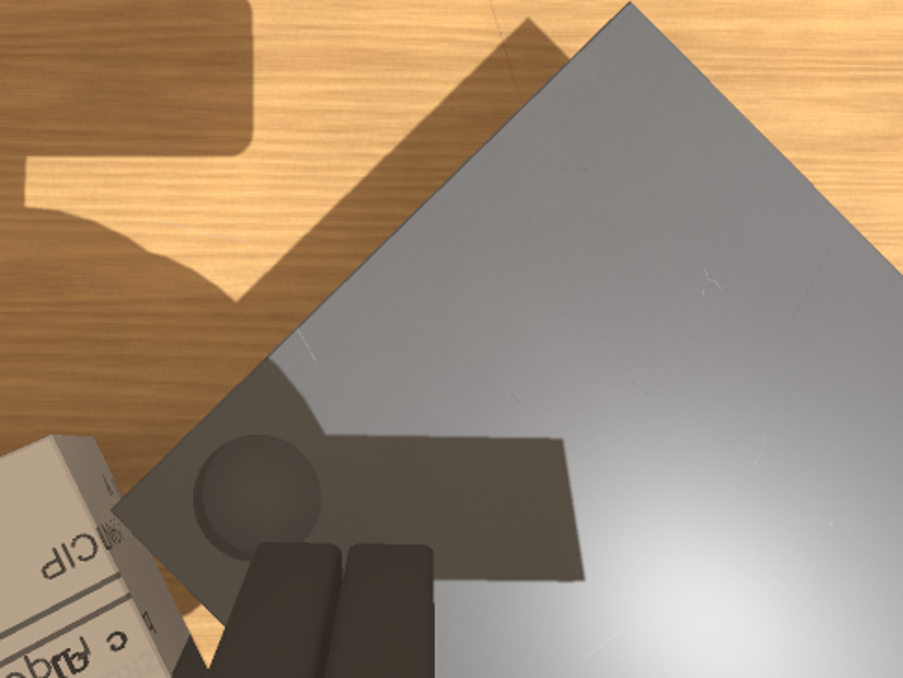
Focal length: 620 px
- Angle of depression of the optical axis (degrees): 86
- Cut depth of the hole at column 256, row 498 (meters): 0.005
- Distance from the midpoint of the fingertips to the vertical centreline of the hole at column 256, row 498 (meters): 0.018
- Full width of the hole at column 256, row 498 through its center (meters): 0.021
